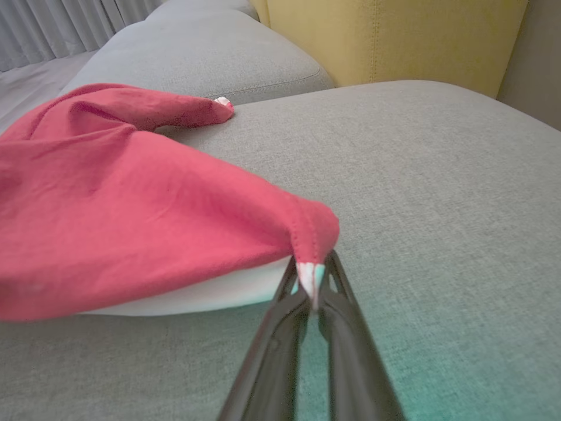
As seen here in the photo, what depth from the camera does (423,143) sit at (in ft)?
0.752

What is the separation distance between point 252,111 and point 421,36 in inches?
13.06

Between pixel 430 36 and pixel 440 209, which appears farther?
pixel 430 36

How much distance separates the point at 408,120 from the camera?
0.266m

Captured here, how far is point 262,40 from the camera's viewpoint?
684mm

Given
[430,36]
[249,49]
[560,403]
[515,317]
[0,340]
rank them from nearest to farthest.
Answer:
[560,403] → [515,317] → [0,340] → [430,36] → [249,49]

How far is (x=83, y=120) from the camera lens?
227mm

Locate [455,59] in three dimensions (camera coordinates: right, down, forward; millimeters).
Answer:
(301, -261, 482)

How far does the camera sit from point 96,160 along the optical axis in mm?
182

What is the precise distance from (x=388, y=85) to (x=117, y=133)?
0.326 meters

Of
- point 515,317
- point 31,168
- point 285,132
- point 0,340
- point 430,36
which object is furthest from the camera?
point 430,36

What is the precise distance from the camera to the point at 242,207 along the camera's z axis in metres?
0.127

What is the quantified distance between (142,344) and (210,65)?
21.89 inches

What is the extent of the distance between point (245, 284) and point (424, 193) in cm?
13.2

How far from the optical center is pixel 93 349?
5.12 inches

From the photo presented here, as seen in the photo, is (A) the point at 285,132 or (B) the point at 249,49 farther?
(B) the point at 249,49

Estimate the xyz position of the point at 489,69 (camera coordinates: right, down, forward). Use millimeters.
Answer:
(385, -262, 506)

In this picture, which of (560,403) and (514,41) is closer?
(560,403)

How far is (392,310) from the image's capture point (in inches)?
4.91

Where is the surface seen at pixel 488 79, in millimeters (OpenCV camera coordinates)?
(391, -248, 518)

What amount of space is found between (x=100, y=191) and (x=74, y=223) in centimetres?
2.5

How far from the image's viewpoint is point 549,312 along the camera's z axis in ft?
0.369

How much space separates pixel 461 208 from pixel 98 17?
3.808 m
